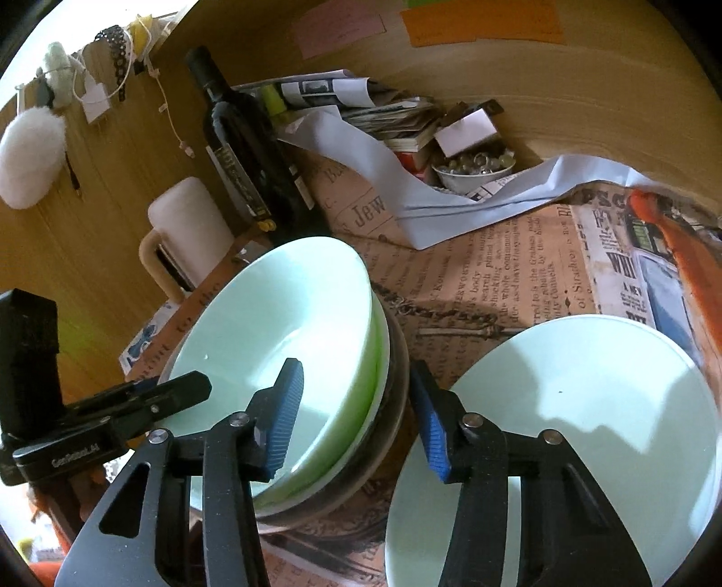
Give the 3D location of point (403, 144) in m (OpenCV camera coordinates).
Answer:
(0.056, -0.174, 0.276)

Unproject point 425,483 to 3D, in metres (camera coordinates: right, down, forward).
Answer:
(0.029, 0.075, 0.092)

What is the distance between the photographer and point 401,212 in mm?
286

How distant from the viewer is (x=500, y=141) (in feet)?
0.886

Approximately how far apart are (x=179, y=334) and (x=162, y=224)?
13.0cm

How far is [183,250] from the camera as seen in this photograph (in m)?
0.282

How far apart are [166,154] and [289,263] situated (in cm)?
29.3

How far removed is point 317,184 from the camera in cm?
30.1

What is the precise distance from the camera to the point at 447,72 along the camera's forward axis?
0.259 metres

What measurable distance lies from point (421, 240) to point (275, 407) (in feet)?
0.727

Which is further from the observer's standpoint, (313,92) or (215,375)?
(313,92)

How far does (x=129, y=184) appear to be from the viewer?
9.66 inches

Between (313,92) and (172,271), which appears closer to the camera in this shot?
(313,92)

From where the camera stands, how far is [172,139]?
0.883 ft

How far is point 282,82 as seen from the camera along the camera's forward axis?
0.250 m

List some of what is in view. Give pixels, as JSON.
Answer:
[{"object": "separate pale plate", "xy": [587, 407]}]

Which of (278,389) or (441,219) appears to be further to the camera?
(441,219)

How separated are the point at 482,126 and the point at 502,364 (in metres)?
0.264
